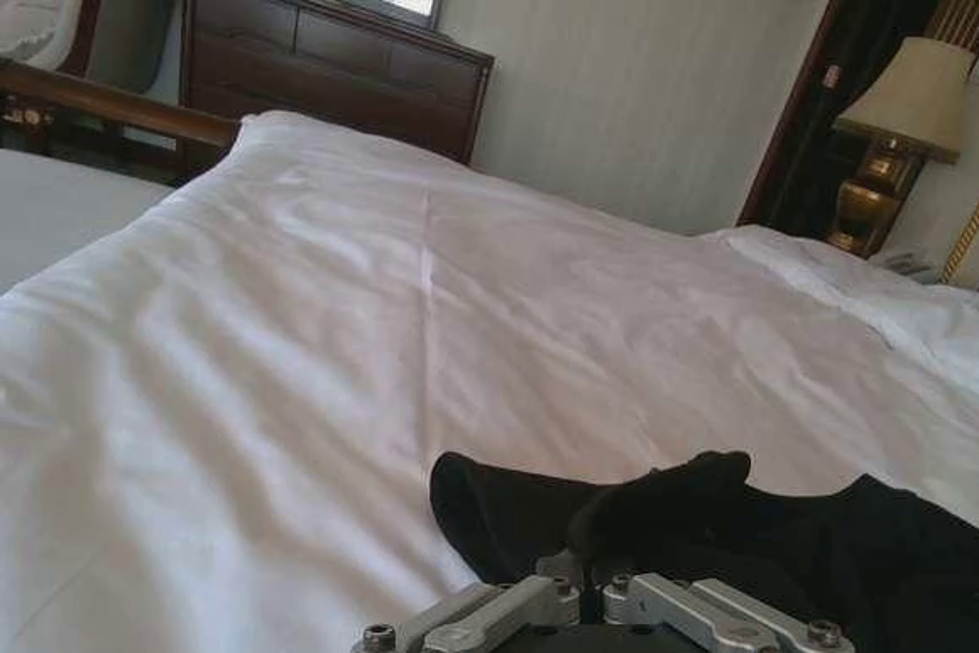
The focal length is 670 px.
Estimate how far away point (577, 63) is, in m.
3.165
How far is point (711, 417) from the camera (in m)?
0.592
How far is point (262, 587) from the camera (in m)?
0.269
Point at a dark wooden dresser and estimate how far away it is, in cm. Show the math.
Pixel: (328, 60)
Opposite edges: (184, 38), (483, 97)
Size in the image = √((483 - 184)² + (97 - 38)²) = 305 px
True size ≈ 112.5 cm
Distance = focal length × true size / size in the image = 670 × 112.5 / 305 = 247.1 cm
